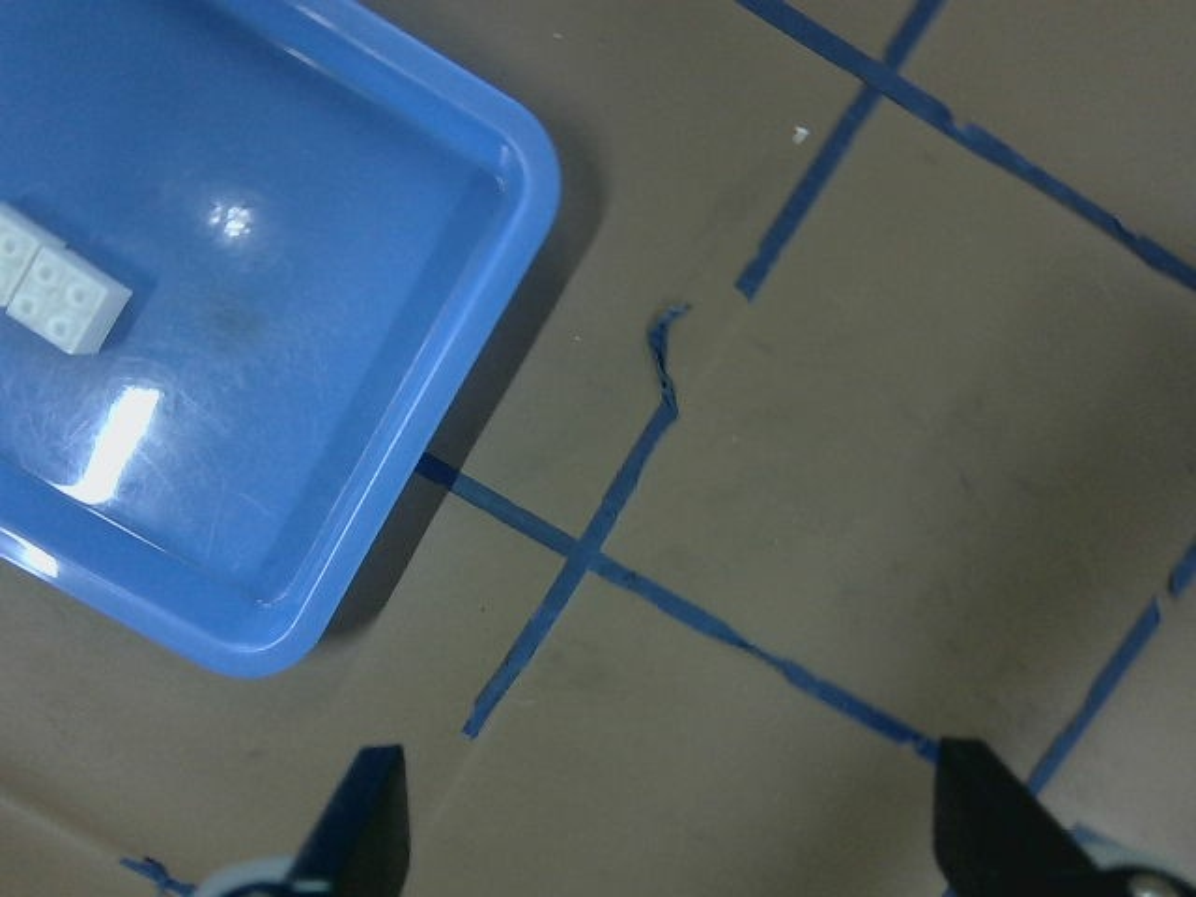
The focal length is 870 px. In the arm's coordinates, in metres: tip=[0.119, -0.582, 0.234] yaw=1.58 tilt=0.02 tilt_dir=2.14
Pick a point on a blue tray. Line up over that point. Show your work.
Blue tray: pixel (322, 206)
Where the gripper would land: (626, 534)
Offset right in the picture ≈ -0.126 m
Offset up in the picture ≈ 0.143 m
Picture right, in the arm's axes = (cos(yaw), sin(yaw)) = (cos(1.58), sin(1.58)) = (-0.009, 1.000)
Picture up, in the arm's axes = (-sin(yaw), cos(yaw)) = (-1.000, -0.009)
Move = offset right × picture right + offset up × picture up = -0.126 × (-0.009, 1.000) + 0.143 × (-1.000, -0.009) = (-0.142, -0.127) m
New position = tip + move = (0.119, -0.582) + (-0.142, -0.127) = (-0.023, -0.709) m
Length of the move = √((-0.142)² + (-0.127)²) = 0.191 m
Lined up to begin with (within 0.02 m)? 0.191 ≥ 0.02, so no
